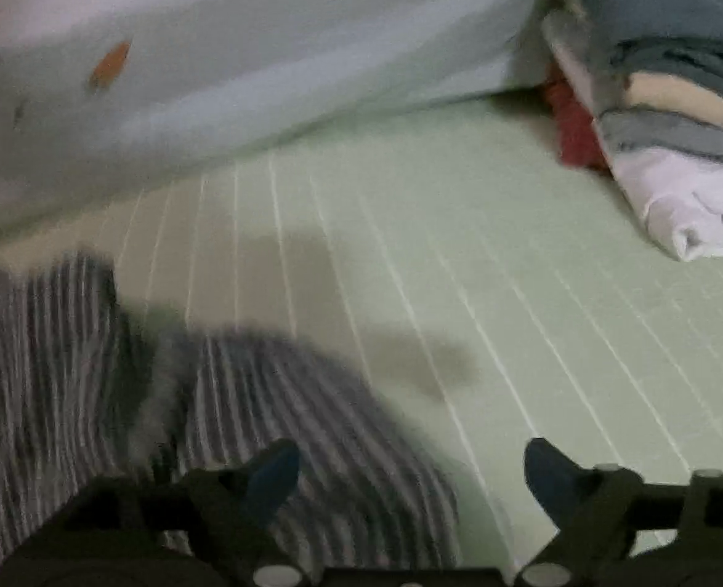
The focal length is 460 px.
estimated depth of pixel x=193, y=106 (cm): 44.1
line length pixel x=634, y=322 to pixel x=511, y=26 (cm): 37.0
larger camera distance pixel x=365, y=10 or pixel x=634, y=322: pixel x=365, y=10
